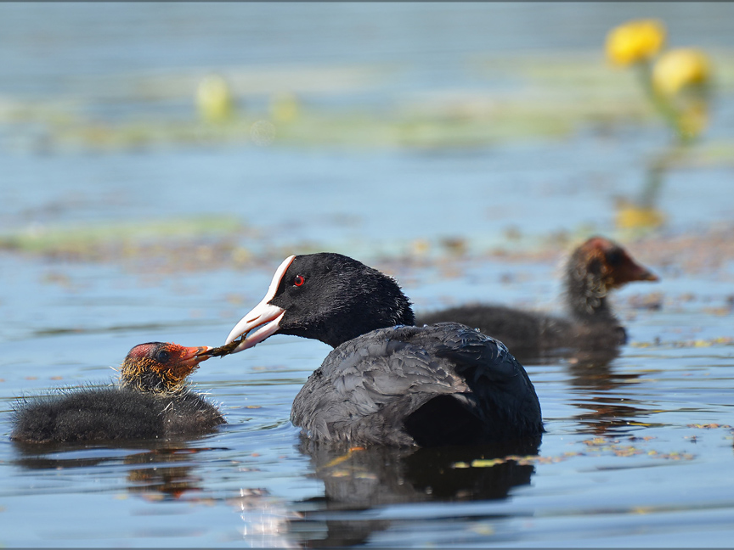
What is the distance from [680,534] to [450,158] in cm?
1334

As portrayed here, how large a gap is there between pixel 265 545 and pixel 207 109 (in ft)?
53.8

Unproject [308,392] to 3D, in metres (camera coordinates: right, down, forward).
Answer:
(-0.26, 0.53, 5.88)

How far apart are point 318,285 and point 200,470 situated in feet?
4.79

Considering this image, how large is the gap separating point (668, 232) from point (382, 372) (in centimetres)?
731

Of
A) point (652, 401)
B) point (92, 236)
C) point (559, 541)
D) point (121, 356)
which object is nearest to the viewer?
point (559, 541)

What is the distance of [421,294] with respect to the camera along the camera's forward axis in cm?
973

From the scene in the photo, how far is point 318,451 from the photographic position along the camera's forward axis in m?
5.50

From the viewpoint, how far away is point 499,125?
17960 mm

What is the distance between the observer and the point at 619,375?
7.38m

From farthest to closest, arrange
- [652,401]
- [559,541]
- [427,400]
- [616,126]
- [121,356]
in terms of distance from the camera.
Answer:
[616,126], [121,356], [652,401], [427,400], [559,541]

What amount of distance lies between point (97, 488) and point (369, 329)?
5.97 feet

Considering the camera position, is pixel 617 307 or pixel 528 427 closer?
pixel 528 427

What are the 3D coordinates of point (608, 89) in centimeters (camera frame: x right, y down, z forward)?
(411, -316, 2208)

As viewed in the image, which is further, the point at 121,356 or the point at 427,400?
the point at 121,356

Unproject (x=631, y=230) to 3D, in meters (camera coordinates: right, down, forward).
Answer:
(2.46, -0.42, 12.07)

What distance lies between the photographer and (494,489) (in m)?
4.83

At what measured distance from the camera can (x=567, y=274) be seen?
30.3ft

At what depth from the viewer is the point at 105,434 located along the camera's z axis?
5.87 meters

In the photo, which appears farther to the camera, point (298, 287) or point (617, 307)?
point (617, 307)

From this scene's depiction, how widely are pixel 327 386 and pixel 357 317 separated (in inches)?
30.9

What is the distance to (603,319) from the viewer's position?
885 centimetres

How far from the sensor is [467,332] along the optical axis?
5408 millimetres
